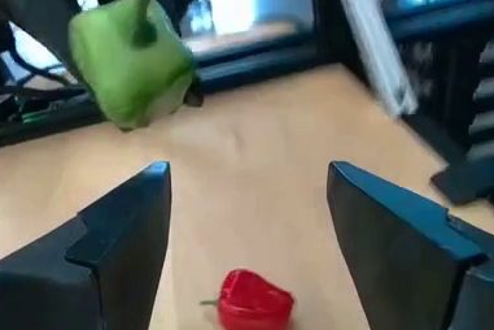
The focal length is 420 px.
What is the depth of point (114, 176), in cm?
34.2
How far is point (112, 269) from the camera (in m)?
0.062
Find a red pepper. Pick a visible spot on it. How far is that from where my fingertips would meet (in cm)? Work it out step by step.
Where the fingertips would meet: pixel (255, 187), depth ≈ 11.0 cm
Red pepper: pixel (254, 304), depth ≈ 19.3 cm
Forward = object depth - fingertip depth = 19.3 - 11.0 = 8.3 cm
Right of the fingertips ≈ 0.8 cm
Down from the fingertips ≈ 6.9 cm
Straight-line distance = sqrt(forward^2 + right^2 + down^2) = sqrt(8.3^2 + 0.8^2 + 6.9^2) = 10.8 cm
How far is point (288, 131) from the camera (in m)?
0.344
